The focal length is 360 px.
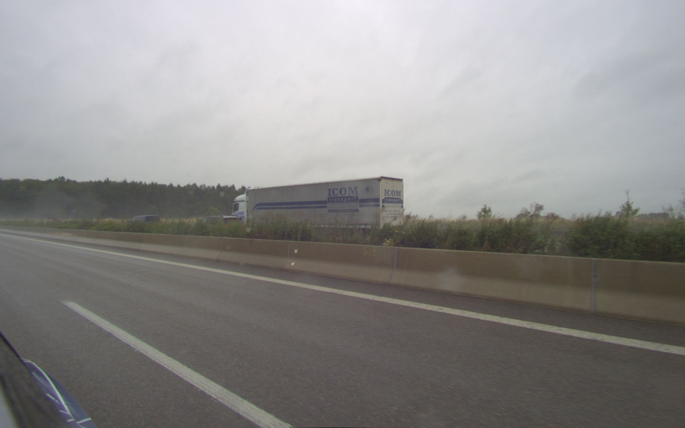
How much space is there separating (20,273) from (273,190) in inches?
740

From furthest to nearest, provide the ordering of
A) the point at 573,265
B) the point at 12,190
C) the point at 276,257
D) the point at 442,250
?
the point at 276,257
the point at 442,250
the point at 573,265
the point at 12,190

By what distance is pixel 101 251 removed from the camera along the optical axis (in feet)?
56.3

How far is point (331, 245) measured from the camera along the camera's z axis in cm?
889

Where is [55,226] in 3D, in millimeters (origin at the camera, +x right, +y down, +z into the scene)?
(-24165, 1147, 30565)

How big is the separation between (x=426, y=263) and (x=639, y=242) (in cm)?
339

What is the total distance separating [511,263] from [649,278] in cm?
179

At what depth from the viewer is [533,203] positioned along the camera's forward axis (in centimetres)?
638

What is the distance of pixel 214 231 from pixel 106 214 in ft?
57.2

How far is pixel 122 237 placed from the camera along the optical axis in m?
18.4

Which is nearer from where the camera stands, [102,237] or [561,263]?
[561,263]

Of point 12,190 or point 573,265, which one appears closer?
point 12,190

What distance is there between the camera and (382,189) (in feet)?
69.9

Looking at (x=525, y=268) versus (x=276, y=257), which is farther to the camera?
(x=276, y=257)

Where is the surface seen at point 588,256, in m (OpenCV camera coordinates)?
(4.12, 0.69, 5.84)

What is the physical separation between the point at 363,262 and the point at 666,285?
5153 mm

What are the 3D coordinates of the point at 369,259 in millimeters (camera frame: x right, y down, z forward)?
(742, 1027, 8110)

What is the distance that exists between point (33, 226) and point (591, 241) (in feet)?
146

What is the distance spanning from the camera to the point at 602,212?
19.7 ft

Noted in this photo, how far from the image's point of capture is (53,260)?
1342 cm

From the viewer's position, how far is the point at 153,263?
1168 cm

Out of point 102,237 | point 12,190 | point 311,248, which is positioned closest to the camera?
point 12,190

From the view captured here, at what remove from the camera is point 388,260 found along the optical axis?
778cm
